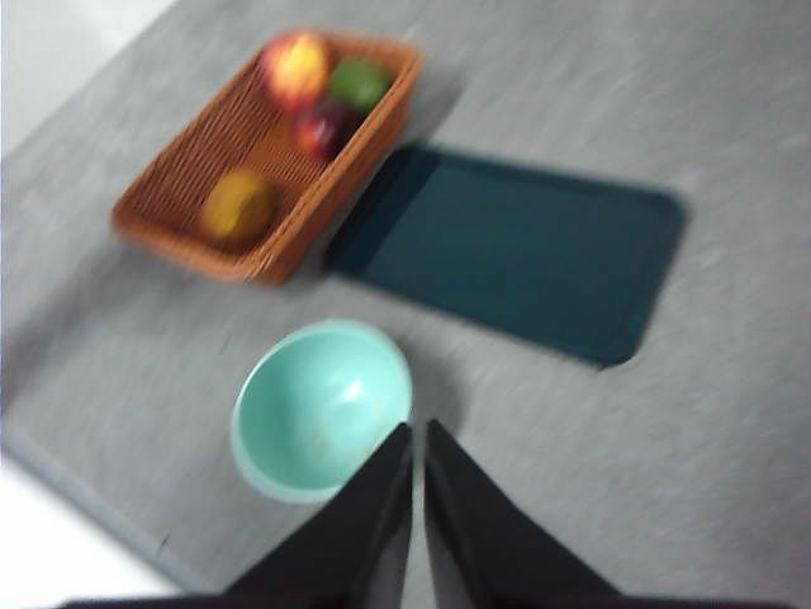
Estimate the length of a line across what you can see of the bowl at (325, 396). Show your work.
Real span: about 12.7 cm
Opposite edges: (246, 479), (385, 337)
Span in the image = sqrt((385 - 246)^2 + (479 - 337)^2) = 199 px
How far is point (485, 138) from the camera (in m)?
0.534
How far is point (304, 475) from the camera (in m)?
0.386
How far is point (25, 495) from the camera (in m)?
0.449
